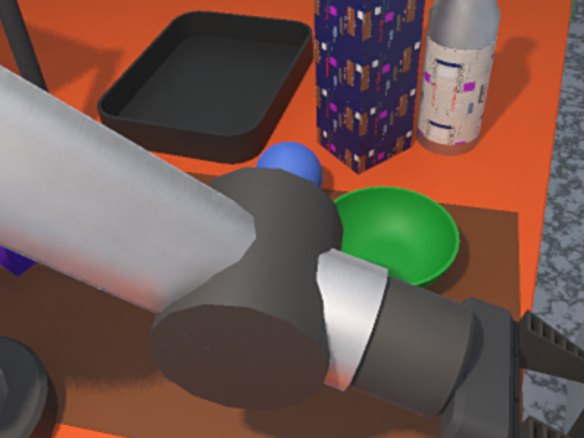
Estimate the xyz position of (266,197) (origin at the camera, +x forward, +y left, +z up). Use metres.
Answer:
(0.378, 0.014, 0.013)

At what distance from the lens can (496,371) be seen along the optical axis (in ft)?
1.210

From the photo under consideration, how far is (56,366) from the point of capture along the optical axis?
1.751 ft

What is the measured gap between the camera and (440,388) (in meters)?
0.353

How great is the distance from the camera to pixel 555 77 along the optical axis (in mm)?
809

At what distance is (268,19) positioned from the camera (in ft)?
2.858

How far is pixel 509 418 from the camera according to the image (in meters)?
0.347

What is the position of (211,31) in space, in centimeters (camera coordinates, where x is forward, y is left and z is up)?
(91.1, 11.4, 26.3)

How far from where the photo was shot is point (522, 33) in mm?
891

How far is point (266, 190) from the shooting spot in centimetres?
38.2

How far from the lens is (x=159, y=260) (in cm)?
32.2
